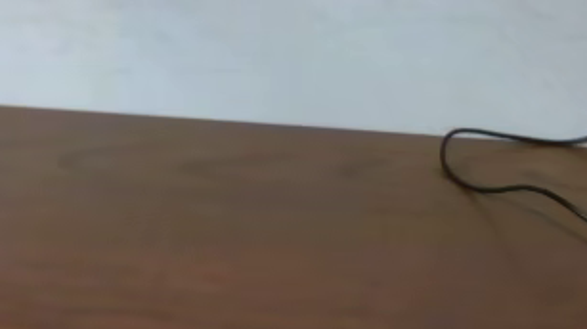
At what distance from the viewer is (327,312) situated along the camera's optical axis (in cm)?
37.3

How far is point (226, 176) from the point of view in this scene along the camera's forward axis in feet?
1.753

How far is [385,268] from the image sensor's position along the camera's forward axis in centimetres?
41.3

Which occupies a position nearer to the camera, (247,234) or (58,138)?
(247,234)

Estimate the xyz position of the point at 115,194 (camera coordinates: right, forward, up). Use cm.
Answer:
(-14.0, 51.2, -2.5)

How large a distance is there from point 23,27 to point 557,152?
51.9cm

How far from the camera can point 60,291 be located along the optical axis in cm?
39.9

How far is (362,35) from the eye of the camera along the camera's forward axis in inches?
23.05

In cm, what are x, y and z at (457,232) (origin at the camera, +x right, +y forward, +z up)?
(12.3, 45.2, -5.1)

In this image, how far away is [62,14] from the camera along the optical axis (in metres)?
0.610

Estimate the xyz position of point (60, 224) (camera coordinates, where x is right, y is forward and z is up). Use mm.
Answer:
(-169, 470, -45)

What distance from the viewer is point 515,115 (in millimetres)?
602

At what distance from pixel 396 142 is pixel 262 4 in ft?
0.581

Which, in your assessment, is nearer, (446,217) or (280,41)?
(446,217)

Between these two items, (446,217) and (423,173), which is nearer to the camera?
(446,217)

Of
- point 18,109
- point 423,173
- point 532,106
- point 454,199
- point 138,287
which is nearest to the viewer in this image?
point 138,287

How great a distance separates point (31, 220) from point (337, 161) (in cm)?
25.1

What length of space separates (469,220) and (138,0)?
35.8cm

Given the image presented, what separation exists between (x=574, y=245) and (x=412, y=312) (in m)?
0.150

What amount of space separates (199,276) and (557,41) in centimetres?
39.2

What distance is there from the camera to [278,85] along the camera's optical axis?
0.616 m

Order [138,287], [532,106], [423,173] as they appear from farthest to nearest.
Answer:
[532,106]
[423,173]
[138,287]

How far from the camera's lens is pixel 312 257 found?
1.400 feet
